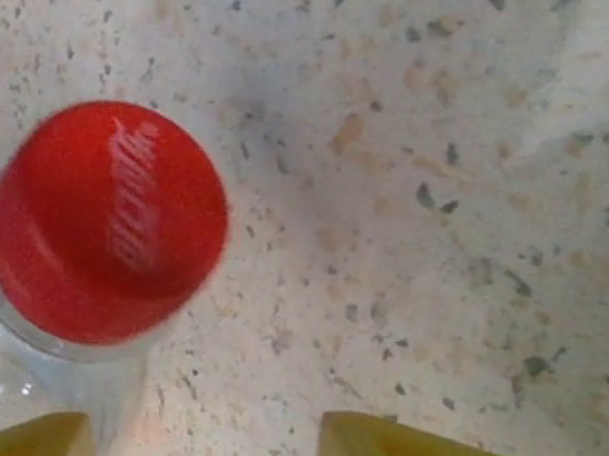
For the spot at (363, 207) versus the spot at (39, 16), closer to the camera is the spot at (363, 207).
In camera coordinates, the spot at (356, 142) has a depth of 10.5 centimeters.
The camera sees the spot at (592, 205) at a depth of 8.6 centimeters.
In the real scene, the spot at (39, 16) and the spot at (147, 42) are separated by 4.0 centimeters, point to point.
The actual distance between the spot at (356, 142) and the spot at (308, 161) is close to 1.0 centimeters.
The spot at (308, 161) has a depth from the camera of 11.3 centimeters.
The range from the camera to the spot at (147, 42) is 13.1 centimeters.
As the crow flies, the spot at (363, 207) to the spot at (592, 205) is 3.2 centimeters.
